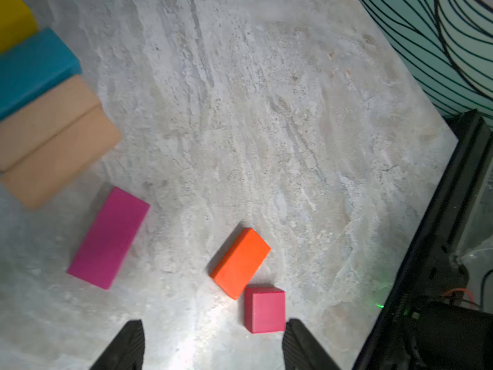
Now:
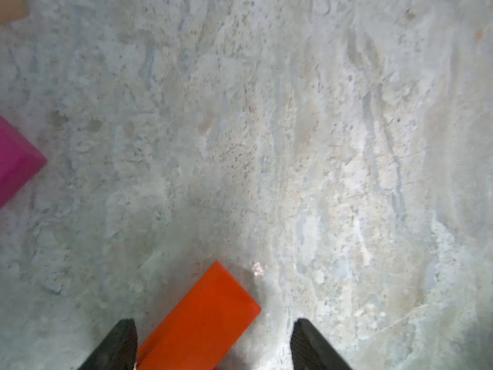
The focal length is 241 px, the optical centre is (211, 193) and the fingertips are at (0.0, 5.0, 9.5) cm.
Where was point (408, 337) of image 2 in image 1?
[348, 241]
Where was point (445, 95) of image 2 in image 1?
[325, 111]
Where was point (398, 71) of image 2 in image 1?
[298, 107]
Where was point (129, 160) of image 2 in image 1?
[185, 194]
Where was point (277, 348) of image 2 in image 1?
[283, 267]
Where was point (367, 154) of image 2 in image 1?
[296, 153]
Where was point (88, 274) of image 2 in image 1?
[182, 258]
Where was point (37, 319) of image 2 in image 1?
[164, 288]
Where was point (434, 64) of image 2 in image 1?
[314, 98]
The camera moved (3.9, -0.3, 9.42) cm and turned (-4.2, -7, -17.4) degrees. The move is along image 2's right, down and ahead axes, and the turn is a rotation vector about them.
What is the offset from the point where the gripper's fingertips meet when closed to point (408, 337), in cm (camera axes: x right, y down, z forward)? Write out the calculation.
Match in image 1: (348, 241)
Lens distortion: small
Without the rotation = (348, 241) rotated by (4.2, 7, 17.4) degrees = (367, 271)
Parallax in y = 271 - 337 = -66 px
Pixels from centre = 271 - 193 = 78 px
Depth = (focal length * move down - pixels from centre * move ahead) / parallax = (241 * (-0.3) - 78 * 9.42) / (-66) = (-72.3 - 734.76) / (-66) = -807.06 / (-66) = 12.2 cm
Right of the camera ≈ 10.0 cm
Down from the camera ≈ 6.8 cm
Offset = (right, down, depth) - fingertips = (10.0, 6.8, 12.2) - (0.0, 5.0, 9.5) = (10.0, 1.8, 2.7) cm
Between the fingers? no
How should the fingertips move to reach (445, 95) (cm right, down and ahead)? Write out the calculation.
Match in image 1: (325, 111)
Lens distortion: small
Without the rotation = (325, 111) rotated by (4.2, 7, 17.4) degrees = (391, 131)
Parallax in x = 391 - 445 = -54 px
Pixels from centre = 391 - 211 = 180 px
Depth = (focal length * move right - pixels from centre * move ahead) / parallax = (241 * 3.9 - 180 * 9.42) / (-54) = (939.9 - 1695.6) / (-54) = -755.7 / (-54) = 14.0 cm
Right of the camera ≈ 13.6 cm
Down from the camera ≈ -5.4 cm
Offset = (right, down, depth) - fingertips = (13.6, -5.4, 14.0) - (0.0, 5.0, 9.5) = (13.6, -10.4, 4.5) cm
Between the fingers? no
